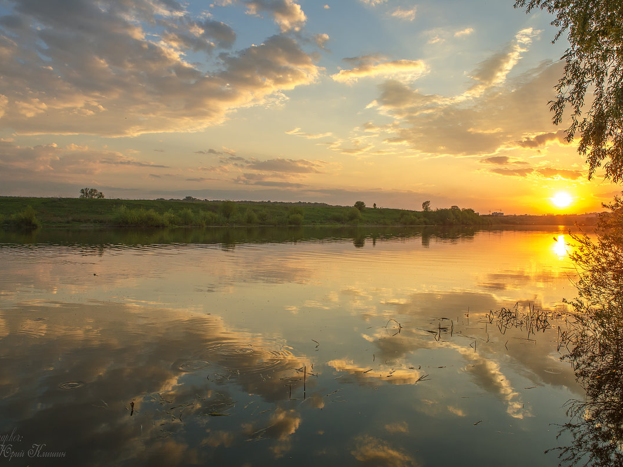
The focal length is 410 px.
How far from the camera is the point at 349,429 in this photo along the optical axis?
759 cm

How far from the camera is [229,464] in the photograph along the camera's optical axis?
21.2 ft

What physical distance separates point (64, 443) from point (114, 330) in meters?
6.45

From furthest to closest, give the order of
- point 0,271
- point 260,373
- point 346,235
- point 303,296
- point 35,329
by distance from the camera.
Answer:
point 346,235
point 0,271
point 303,296
point 35,329
point 260,373

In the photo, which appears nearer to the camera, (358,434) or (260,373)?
(358,434)

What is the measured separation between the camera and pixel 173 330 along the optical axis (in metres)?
13.0

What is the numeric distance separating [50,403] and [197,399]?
282cm

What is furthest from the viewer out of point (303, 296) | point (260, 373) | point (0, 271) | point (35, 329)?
point (0, 271)

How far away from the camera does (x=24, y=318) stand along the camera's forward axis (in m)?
14.0

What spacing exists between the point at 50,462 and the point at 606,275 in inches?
498

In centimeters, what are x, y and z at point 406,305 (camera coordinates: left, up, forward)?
(-405, -310, 1757)

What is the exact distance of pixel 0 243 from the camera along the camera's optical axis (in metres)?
44.1

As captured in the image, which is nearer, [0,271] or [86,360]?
[86,360]

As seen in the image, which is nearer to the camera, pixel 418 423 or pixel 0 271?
pixel 418 423

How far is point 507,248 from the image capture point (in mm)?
52489

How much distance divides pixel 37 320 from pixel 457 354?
13.6 m

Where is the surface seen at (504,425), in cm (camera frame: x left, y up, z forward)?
(-376, -375, 801)

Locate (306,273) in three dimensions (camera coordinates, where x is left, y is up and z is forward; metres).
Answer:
(0.33, -2.61, 26.58)

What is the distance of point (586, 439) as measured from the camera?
7767 mm

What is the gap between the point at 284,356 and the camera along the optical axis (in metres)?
11.0

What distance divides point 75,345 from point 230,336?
14.0ft

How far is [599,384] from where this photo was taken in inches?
394

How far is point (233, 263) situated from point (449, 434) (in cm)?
2536
